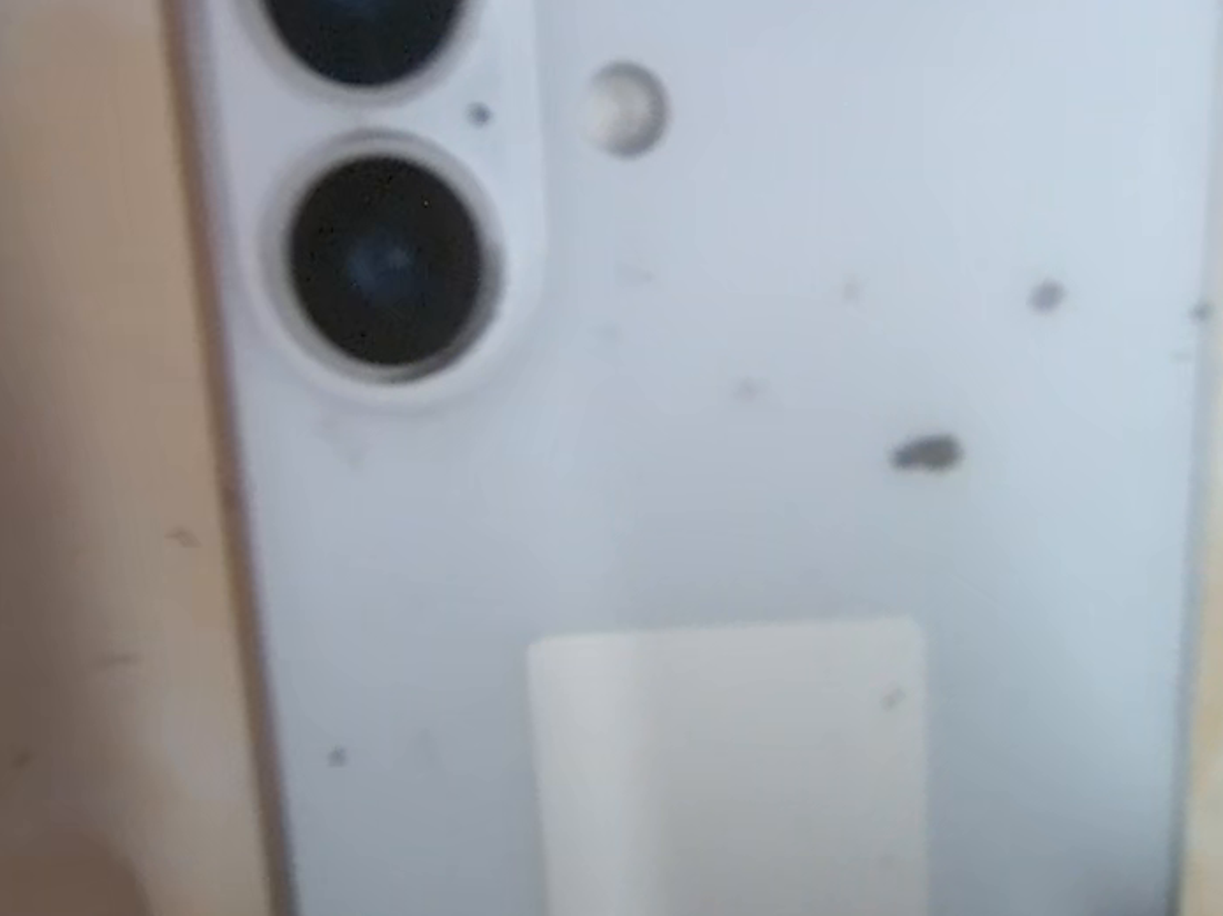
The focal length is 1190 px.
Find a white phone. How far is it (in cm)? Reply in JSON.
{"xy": [712, 59], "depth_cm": 8.6}
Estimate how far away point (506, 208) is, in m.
0.086
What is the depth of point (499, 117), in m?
0.086
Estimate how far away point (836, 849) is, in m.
0.102
